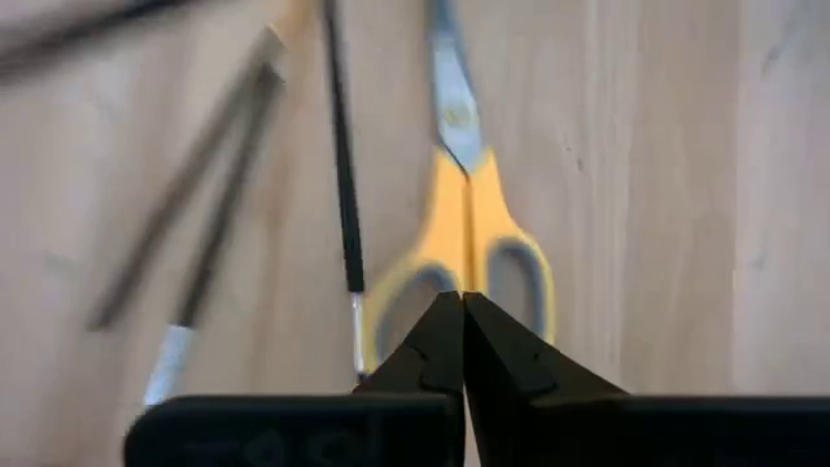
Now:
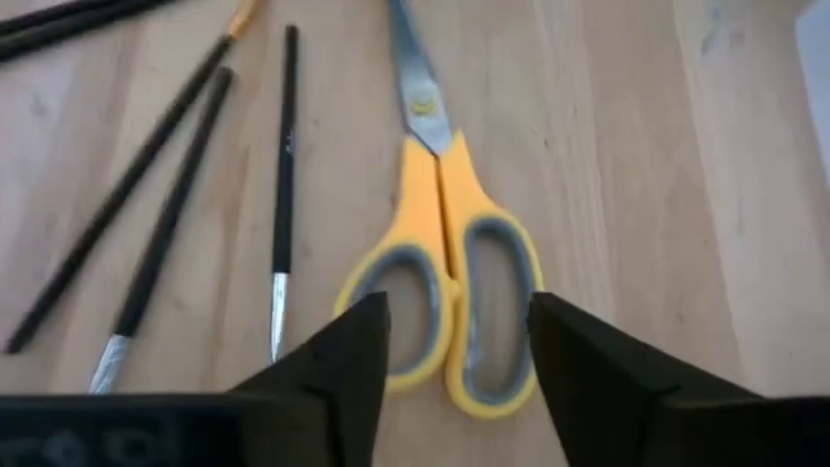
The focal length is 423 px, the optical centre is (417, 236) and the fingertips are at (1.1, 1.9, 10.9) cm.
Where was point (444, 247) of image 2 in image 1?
[468, 266]
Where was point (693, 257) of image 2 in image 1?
[707, 290]
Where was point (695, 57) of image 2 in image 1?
[755, 70]
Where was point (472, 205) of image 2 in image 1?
[497, 227]
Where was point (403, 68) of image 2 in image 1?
[440, 74]
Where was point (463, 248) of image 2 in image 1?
[486, 270]
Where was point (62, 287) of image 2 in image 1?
[134, 274]
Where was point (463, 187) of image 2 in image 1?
[490, 209]
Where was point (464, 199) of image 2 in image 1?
[490, 220]
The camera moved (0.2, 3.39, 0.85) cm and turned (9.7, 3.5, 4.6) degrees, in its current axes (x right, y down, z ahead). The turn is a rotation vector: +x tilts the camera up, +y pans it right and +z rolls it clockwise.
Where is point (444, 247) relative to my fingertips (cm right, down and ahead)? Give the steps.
Same point in image 1: (468, 266)
Lens distortion: small
Corrected for the turn = (468, 266) rotated by (-9.7, -3.5, -4.6) degrees = (448, 336)
Disparity in y = 336 − 247 = 89 px
Pixels from centre = 336 − 236 = 100 px
Depth = (focal length × move down − pixels from centre × move ahead) ÷ disparity = (423 × 3.39 − 100 × 0.85) ÷ 89 = (1433.97 − 85) ÷ 89 = 1348.97 ÷ 89 = 15.2 cm
Right of the camera = (x − centre x) × depth ÷ focal length = (444 − 417) × 15.2 ÷ 423 = 1.0 cm
Down from the camera = (y − centre y) × depth ÷ focal length = (247 − 236) × 15.2 ÷ 423 = 0.4 cm
Offset = (right, down, depth) − fingertips = (1.0, 0.4, 15.2) − (1.1, 1.9, 10.9) = (-0.1, -1.5, 4.3) cm
Between the fingers? no
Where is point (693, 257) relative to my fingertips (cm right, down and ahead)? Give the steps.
Same point in image 1: (707, 290)
Lens distortion: small
Corrected for the turn = (707, 290) rotated by (-9.7, -3.5, -4.6) degrees = (685, 339)
Disparity in y = 339 − 257 = 82 px
Pixels from centre = 339 − 236 = 103 px
Depth = (focal length × move down − pixels from centre × move ahead) ÷ disparity = (423 × 3.39 − 103 × 0.85) ÷ 82 = (1433.97 − 87.55) ÷ 82 = 1346.42 ÷ 82 = 16.4 cm
Right of the camera = (x − centre x) × depth ÷ focal length = (693 − 417) × 16.4 ÷ 423 = 10.7 cm
Down from the camera = (y − centre y) × depth ÷ focal length = (257 − 236) × 16.4 ÷ 423 = 0.8 cm
Offset = (right, down, depth) − fingertips = (10.7, 0.8, 16.4) − (1.1, 1.9, 10.9) = (9.6, -1.1, 5.5) cm
Between the fingers? no
